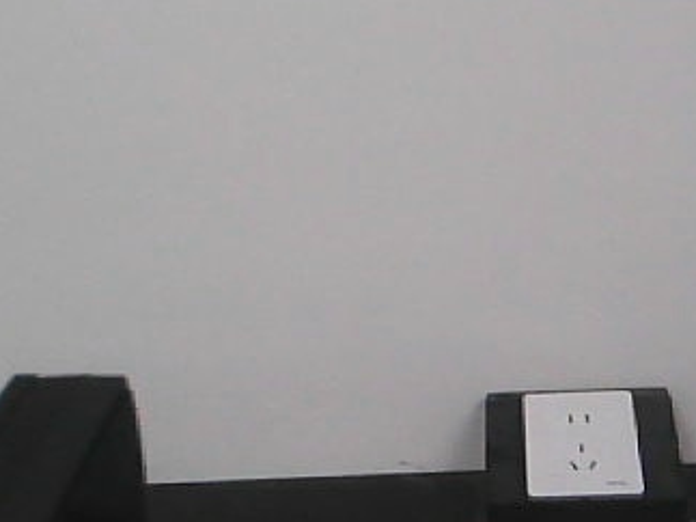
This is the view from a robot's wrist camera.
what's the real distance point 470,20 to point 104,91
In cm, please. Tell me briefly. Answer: The distance of point 470,20 from point 104,91 is about 28.2cm.
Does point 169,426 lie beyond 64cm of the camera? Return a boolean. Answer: True
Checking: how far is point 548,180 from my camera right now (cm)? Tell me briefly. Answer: The distance between the lens and point 548,180 is 79.9cm.
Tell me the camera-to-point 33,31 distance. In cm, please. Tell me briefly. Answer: The distance between the lens and point 33,31 is 81.4cm.
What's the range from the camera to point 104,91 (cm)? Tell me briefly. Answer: Point 104,91 has a depth from the camera of 82.2cm.
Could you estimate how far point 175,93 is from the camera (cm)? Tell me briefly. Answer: In this image, the depth of point 175,93 is roughly 81.6cm.
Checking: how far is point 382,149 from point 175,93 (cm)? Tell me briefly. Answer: The distance separating point 382,149 and point 175,93 is roughly 16.2cm.
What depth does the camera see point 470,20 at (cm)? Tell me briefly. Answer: From where the picture was taken, point 470,20 is about 76.8cm away.
